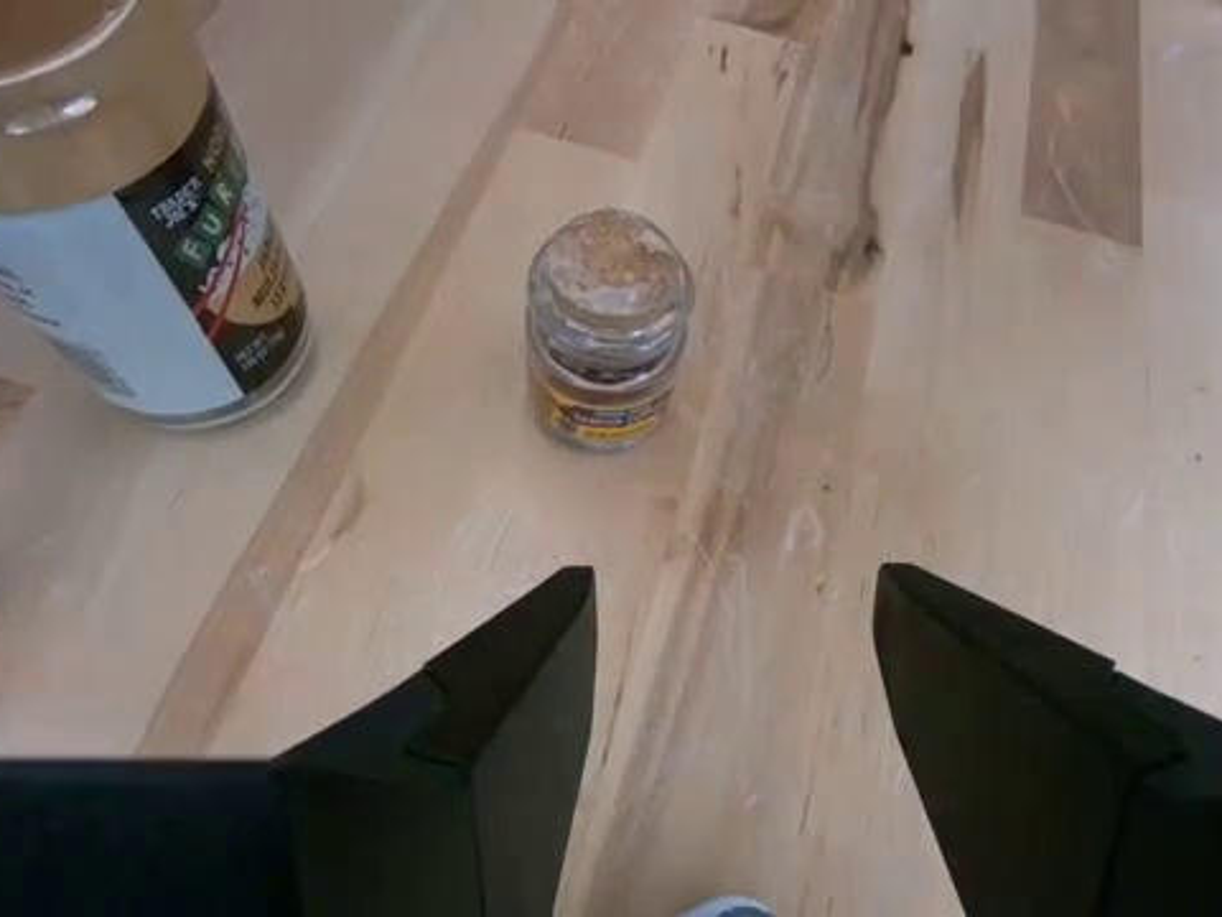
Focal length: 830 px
- the small jar longest visible dimension: 0.064 m
- the small jar width across: 0.038 m
